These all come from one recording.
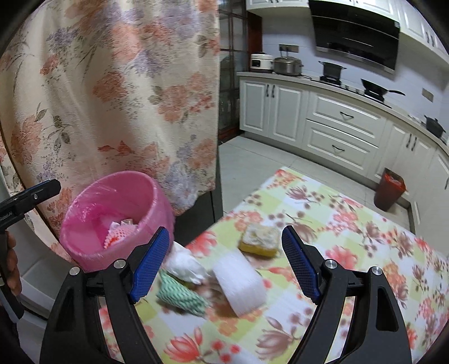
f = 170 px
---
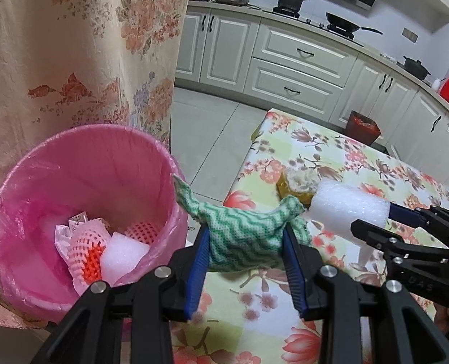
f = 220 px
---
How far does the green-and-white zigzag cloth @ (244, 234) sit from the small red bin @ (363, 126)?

162 cm

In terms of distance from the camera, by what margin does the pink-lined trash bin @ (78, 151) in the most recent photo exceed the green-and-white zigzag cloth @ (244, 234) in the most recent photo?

15 cm

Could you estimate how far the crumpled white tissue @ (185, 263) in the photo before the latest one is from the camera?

23 cm

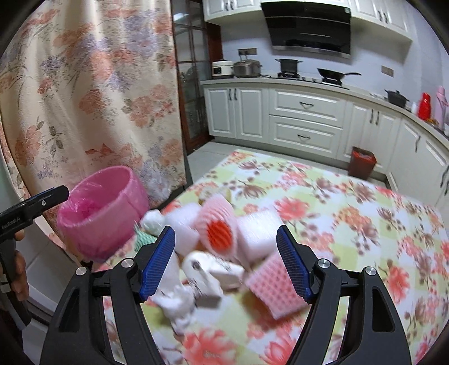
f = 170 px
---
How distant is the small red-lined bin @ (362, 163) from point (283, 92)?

95 cm

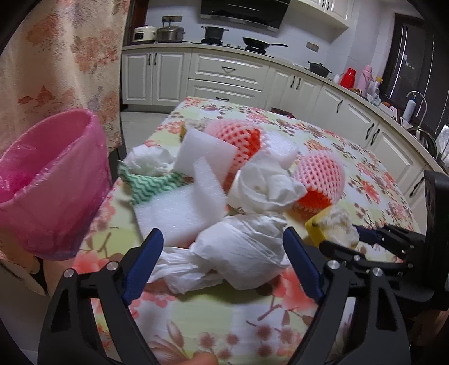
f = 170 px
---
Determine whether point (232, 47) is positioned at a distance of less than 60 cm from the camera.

no

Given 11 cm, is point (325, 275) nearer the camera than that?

yes

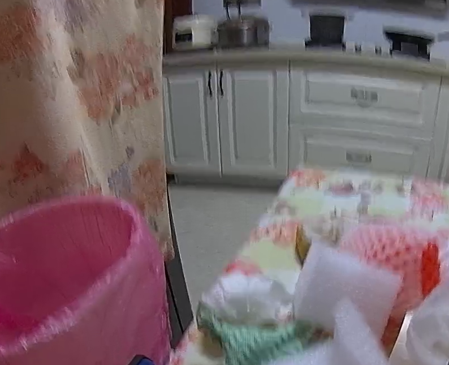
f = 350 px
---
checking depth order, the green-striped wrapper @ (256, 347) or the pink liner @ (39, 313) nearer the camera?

the green-striped wrapper

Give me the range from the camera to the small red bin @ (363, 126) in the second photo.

134 cm

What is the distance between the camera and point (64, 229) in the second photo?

29 cm

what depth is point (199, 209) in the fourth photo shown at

17 cm

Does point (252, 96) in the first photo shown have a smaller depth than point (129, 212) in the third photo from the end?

no

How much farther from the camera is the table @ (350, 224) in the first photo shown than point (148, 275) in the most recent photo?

4 cm

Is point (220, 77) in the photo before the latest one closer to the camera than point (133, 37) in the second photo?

no

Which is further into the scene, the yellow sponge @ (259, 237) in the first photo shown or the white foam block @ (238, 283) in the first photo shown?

the yellow sponge

